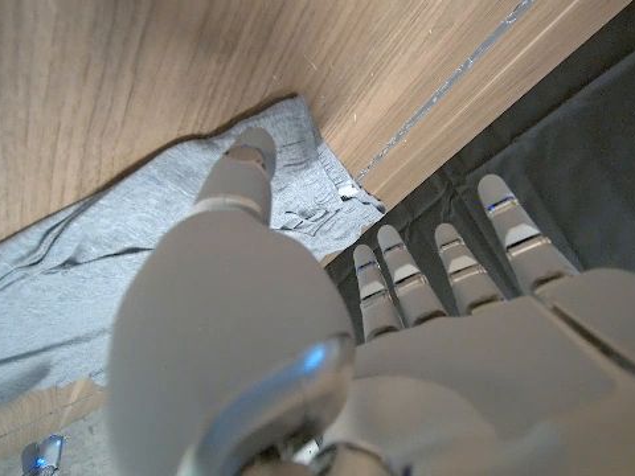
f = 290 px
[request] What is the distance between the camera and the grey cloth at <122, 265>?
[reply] 26.5 centimetres
